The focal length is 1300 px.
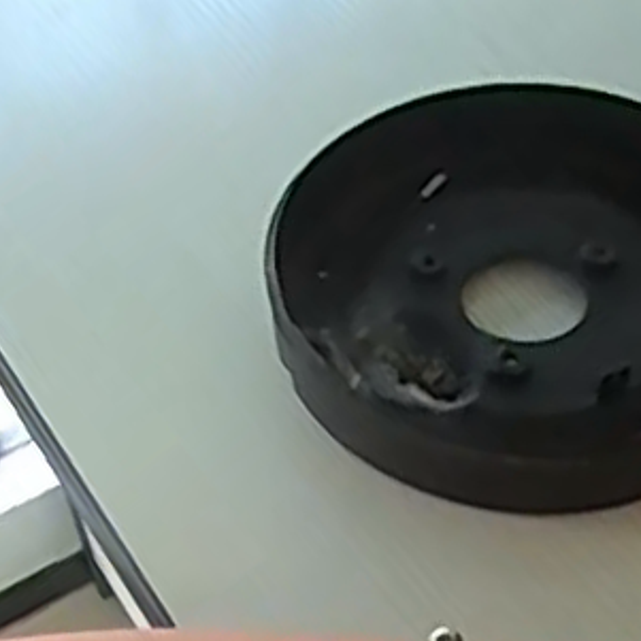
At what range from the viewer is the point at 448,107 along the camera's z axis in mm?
432

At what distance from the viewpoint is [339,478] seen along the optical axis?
1205 mm

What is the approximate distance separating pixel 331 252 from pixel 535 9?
0.77m

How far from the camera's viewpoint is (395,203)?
1.436 feet

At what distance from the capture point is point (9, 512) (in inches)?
44.69

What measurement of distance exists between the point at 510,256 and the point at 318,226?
0.06 metres

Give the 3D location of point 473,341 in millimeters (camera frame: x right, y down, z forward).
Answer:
(46, 7, 391)

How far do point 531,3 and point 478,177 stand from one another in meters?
0.74

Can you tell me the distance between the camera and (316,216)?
0.42m

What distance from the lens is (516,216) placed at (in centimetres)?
42.8

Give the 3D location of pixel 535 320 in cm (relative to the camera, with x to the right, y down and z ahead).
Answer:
(6.7, 0.0, 40.5)

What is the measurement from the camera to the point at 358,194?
1.409ft

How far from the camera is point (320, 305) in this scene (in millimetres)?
409

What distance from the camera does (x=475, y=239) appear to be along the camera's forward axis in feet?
1.38

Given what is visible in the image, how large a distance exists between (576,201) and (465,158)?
0.04 m

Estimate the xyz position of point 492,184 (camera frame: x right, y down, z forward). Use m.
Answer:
(0.057, -0.045, 0.433)
